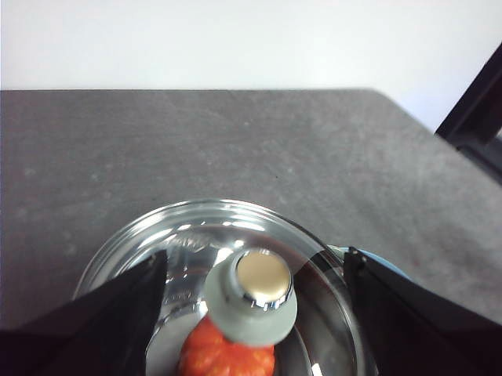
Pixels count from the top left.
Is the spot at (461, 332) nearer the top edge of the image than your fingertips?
no
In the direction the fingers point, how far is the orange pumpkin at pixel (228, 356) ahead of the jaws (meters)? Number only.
0.091
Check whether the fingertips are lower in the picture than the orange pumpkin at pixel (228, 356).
no
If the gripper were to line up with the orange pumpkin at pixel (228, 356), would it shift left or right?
left
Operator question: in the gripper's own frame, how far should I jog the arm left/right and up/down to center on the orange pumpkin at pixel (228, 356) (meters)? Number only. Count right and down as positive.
[-0.021, 0.140]
